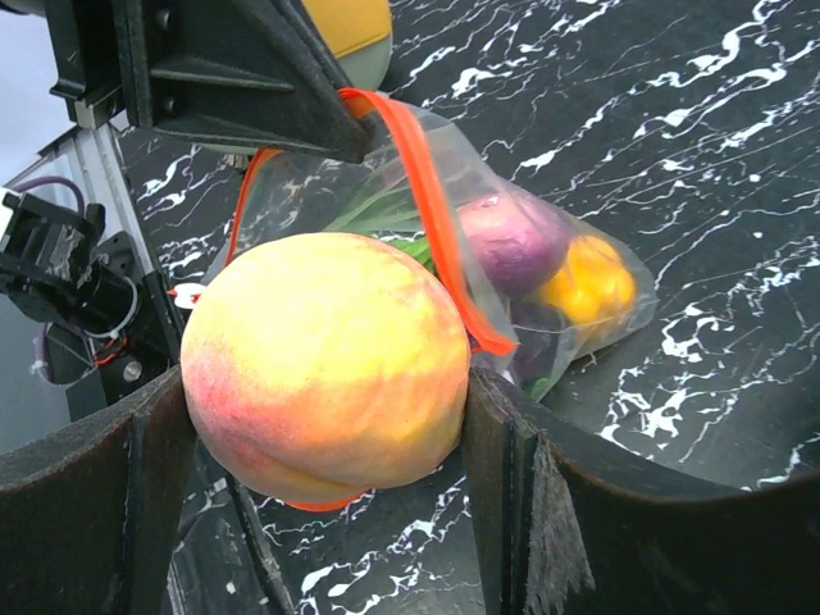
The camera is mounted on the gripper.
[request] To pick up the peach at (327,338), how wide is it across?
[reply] Looks like 6.5 centimetres.
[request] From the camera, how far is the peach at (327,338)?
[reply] Looks like 11.2 centimetres.
